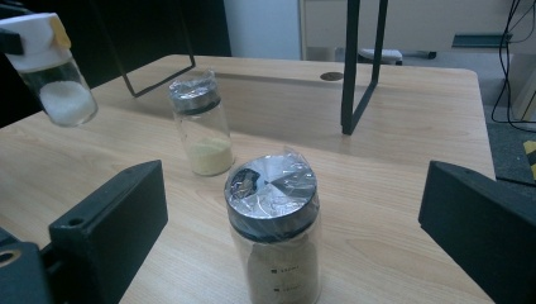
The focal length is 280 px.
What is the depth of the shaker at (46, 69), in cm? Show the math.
Real size ≈ 8.3 cm
Opposite edges: (22, 80), (72, 58)
Apparent size = √((72 - 22)² + (80 - 58)²) = 55 px
Depth = focal length · real size / apparent size = 280 · 8.3 / 55 = 42.3 cm
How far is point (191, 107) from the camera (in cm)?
36.7
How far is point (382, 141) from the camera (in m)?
0.43
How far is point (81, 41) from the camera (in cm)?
112.7
